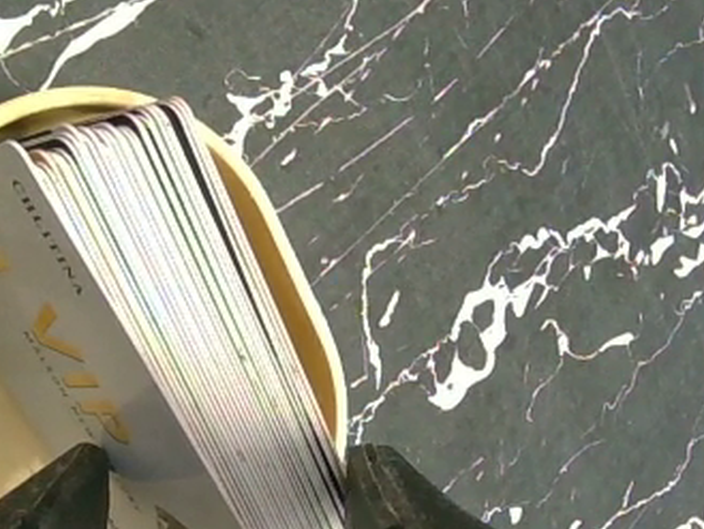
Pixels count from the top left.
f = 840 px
Find the distance between the surface at (x=542, y=65) and the camera. -> 26.6 centimetres.
The surface at (x=97, y=18) — depth? -> 17.7 centimetres.
Could you estimate how far the surface at (x=264, y=16) is from the camera? -> 20.3 centimetres.
Depth of the surface at (x=407, y=525) from the viewer? -> 10.1 centimetres.
Camera distance of the surface at (x=116, y=260)? -> 11.9 centimetres.
Which is closer to where the photo was taken from, the surface at (x=702, y=33) or the surface at (x=176, y=369)? -> The surface at (x=176, y=369).
What's the 3D distance the surface at (x=116, y=260) to the surface at (x=176, y=369)? -> 1.9 centimetres.
